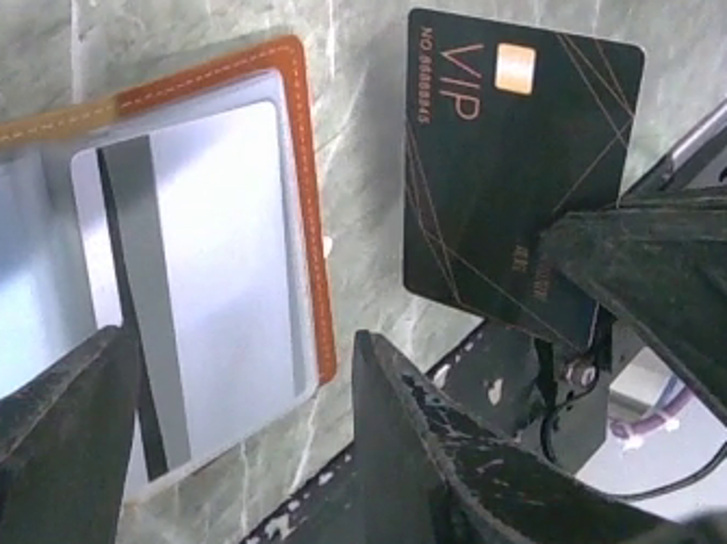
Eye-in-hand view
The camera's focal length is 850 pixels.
Query: please estimate depth for the dark VIP credit card seen at (x=508, y=167)
A rough figure will do.
Result: 21cm
Query: Estimate the distance that separates the dark VIP credit card seen at (x=508, y=167) and point (x=682, y=250). A rough figure will do.
Result: 4cm
Query: Estimate the distance from the camera to point (x=704, y=334). A rough figure will do.
Result: 19cm
